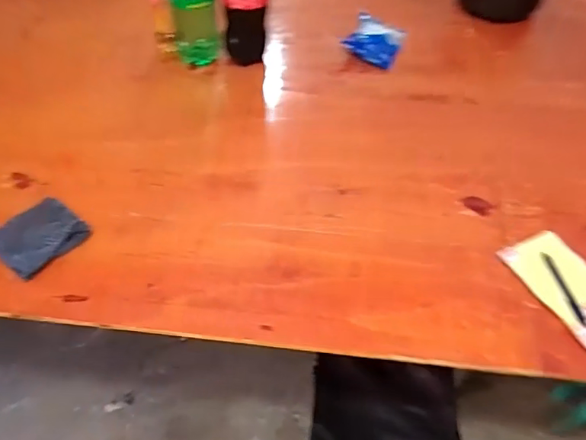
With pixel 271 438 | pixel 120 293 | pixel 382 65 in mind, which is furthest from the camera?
pixel 271 438

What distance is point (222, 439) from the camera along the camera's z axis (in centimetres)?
124.6

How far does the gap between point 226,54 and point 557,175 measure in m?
0.701

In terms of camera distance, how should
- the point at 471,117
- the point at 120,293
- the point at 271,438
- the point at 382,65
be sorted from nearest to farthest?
1. the point at 120,293
2. the point at 471,117
3. the point at 382,65
4. the point at 271,438

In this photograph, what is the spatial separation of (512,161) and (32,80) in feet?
3.236

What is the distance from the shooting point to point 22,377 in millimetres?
1320

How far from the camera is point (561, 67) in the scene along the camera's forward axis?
1.124 m

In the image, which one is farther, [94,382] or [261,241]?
[94,382]

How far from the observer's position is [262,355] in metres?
1.312

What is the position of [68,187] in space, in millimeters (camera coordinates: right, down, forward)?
(-409, -59, 878)

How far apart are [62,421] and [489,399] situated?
110.7 centimetres

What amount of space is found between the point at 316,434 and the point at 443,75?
81.1 cm

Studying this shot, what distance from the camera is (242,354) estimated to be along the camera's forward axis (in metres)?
1.306

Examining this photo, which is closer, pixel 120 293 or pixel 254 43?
pixel 120 293

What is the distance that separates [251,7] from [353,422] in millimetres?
865

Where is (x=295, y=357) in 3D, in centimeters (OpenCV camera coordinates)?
(0.4, 36.8, 131.5)

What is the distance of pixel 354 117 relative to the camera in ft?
3.347

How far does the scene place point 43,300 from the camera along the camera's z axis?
0.743m

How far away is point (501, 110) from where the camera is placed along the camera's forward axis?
0.994 m

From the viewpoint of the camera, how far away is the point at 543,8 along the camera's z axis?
49.16 inches

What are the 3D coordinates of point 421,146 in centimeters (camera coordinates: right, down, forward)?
(24.1, -13.7, 96.0)

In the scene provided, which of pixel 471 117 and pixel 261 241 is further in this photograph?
pixel 471 117

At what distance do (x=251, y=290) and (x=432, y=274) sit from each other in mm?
294
